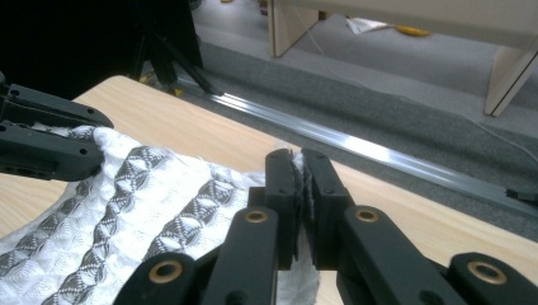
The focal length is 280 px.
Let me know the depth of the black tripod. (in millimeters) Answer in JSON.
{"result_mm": 1357}
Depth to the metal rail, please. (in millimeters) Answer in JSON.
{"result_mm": 1083}
